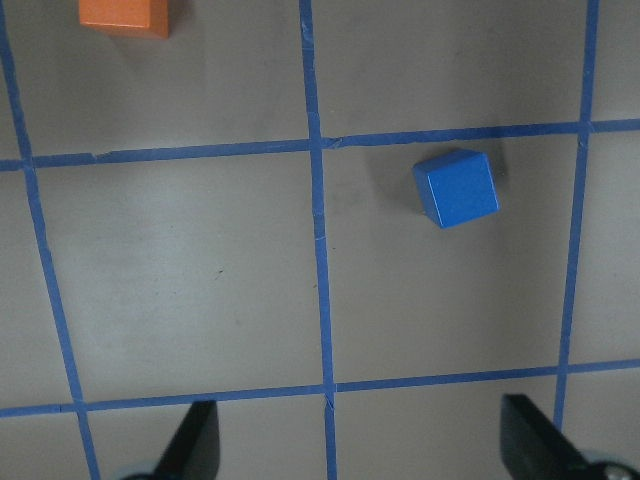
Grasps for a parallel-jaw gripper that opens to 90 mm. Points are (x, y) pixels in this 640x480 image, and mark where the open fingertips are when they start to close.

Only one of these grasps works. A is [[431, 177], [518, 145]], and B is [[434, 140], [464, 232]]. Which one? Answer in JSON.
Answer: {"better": "B", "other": "finger_hits_object"}

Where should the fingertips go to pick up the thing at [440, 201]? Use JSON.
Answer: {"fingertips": [[444, 132], [459, 236]]}

